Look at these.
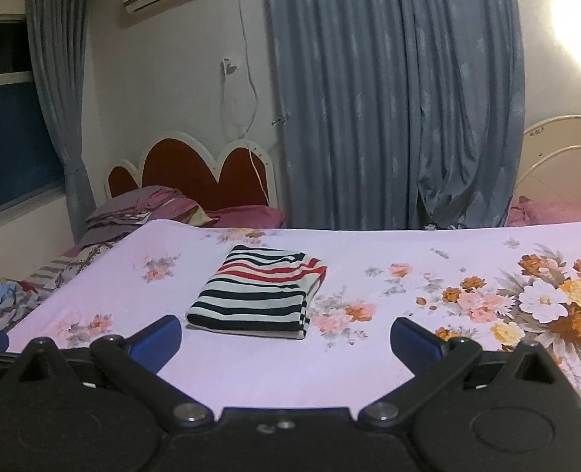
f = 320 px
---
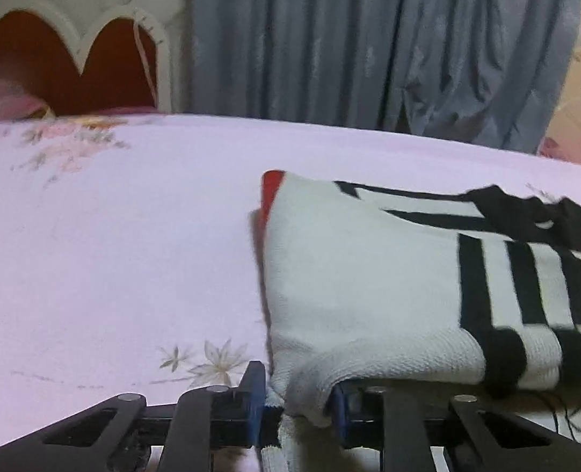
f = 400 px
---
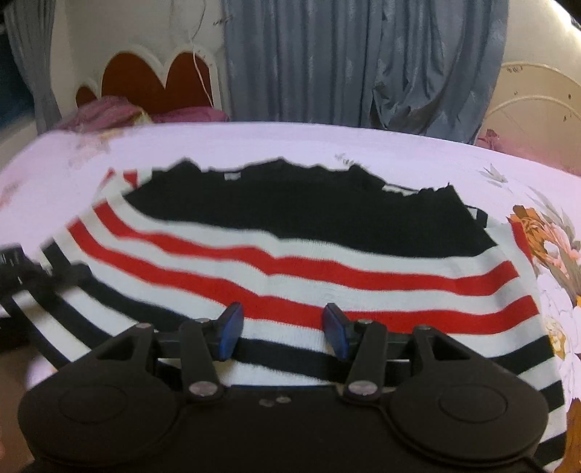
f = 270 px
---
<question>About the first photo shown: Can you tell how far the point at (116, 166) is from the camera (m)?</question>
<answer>2.25 m</answer>
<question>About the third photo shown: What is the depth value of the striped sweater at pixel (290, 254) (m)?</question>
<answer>0.19 m</answer>
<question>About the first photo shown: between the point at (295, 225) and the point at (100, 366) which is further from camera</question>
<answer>the point at (295, 225)</answer>
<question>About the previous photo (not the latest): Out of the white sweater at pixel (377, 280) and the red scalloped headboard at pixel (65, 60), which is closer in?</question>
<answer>the white sweater</answer>
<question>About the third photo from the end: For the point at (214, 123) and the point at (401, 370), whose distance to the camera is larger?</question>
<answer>the point at (214, 123)</answer>
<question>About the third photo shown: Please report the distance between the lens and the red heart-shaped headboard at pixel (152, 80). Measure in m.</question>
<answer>1.36 m</answer>
